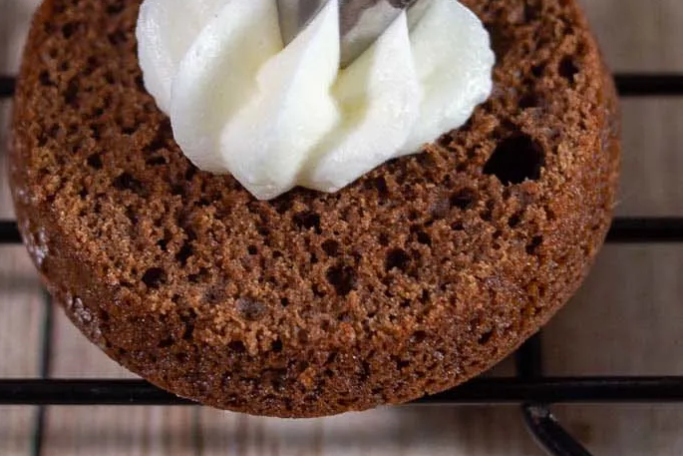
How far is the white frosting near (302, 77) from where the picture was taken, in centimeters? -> about 22.3 cm
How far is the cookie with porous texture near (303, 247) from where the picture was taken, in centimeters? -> about 23.3 cm
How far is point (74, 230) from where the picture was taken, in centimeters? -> about 23.4 cm
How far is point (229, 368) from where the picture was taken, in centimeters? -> about 23.1 cm
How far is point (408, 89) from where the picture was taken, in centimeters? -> about 22.8 cm
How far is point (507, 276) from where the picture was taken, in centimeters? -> about 23.1 cm
